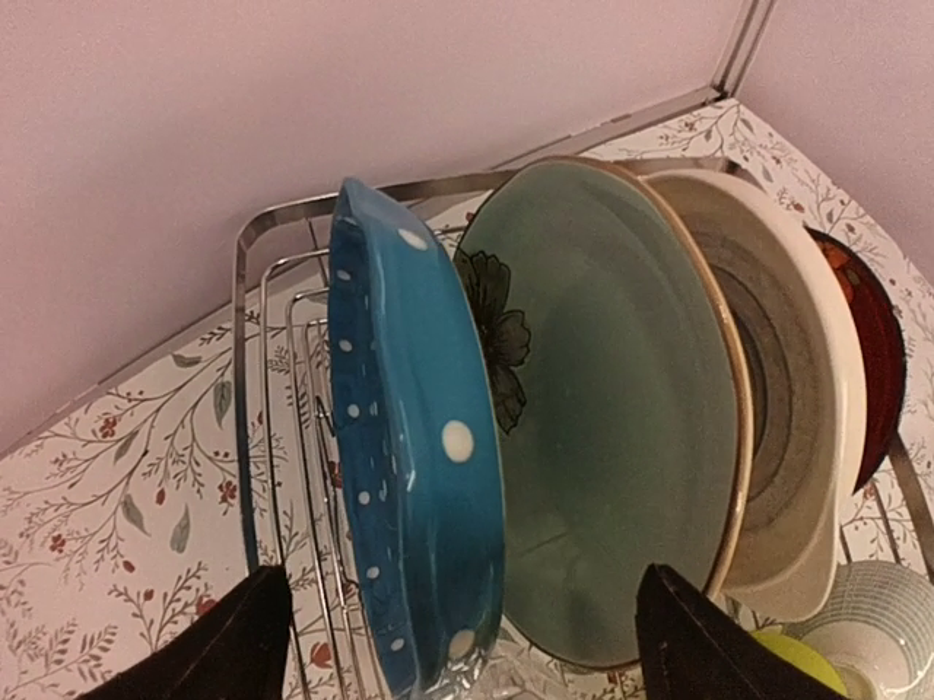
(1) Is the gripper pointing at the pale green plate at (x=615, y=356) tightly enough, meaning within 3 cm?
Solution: nope
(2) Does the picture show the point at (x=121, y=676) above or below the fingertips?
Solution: In the picture, the point at (x=121, y=676) is below the fingertips.
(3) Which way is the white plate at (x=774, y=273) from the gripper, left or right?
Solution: My answer: right.
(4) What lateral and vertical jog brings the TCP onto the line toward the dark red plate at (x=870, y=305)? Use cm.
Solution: The move is 19 cm right and 3 cm up.
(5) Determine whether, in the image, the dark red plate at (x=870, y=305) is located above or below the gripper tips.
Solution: The dark red plate at (x=870, y=305) appears above the gripper tips in the image.
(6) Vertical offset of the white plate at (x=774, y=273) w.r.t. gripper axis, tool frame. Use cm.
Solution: Moving 5 cm up aligns it.
